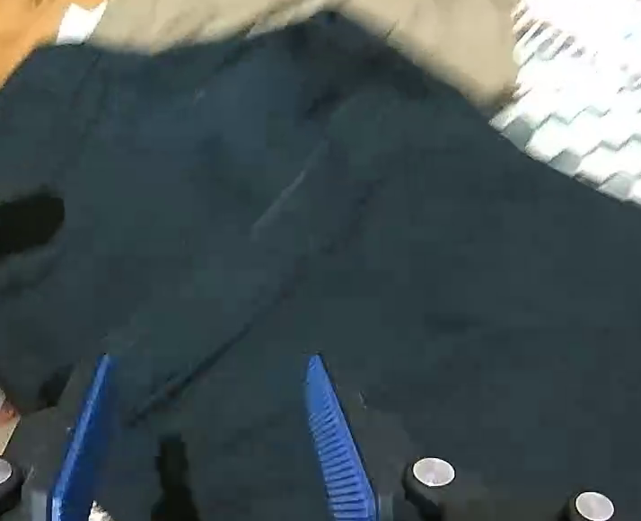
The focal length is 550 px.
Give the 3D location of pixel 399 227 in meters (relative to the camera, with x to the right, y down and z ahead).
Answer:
(0.031, -0.013, 0.219)

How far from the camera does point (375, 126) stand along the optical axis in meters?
0.25

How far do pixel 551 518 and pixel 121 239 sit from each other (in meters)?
0.24

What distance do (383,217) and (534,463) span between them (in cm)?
11.1

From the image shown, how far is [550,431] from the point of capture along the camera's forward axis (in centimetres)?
16.8

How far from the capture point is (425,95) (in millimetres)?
253

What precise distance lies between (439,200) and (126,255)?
0.15m

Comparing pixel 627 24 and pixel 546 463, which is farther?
pixel 627 24

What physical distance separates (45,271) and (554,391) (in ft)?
0.79

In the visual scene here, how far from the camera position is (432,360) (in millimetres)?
191

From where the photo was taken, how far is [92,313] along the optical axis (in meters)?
0.24

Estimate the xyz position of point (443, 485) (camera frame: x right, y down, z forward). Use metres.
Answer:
(0.020, 0.033, 0.078)

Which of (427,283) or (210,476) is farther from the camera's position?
(427,283)

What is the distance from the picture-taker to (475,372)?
0.18 m

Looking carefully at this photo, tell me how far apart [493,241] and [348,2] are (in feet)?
0.82

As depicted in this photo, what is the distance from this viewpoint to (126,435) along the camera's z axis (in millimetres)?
195

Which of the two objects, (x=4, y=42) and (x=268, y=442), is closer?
(x=268, y=442)

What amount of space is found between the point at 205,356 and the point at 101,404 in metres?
0.11

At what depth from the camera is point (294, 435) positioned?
0.18 metres

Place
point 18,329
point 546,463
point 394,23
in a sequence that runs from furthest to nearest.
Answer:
point 394,23, point 18,329, point 546,463

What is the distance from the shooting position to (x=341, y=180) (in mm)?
240

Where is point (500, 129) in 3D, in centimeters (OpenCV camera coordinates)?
(8.7, -5.9, 24.8)

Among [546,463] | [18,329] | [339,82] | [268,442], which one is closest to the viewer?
[546,463]
